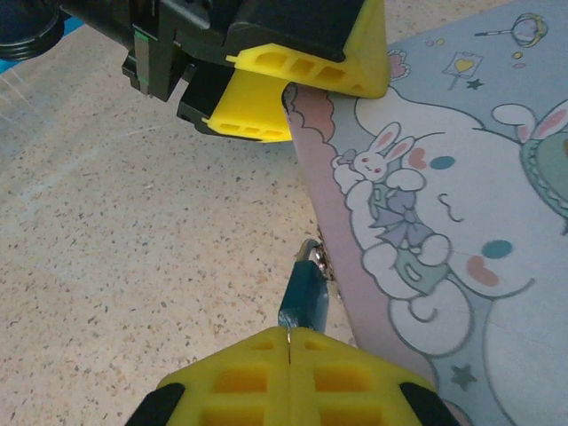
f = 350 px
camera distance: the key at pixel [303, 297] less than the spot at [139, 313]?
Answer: Yes.
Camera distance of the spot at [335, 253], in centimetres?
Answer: ~11.1 centimetres.
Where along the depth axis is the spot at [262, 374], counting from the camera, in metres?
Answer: ~0.072 metres.
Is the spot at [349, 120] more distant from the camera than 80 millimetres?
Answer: Yes.
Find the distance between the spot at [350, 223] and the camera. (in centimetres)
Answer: ~11.4 centimetres.
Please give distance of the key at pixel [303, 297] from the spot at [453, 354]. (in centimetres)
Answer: ~4.2 centimetres.
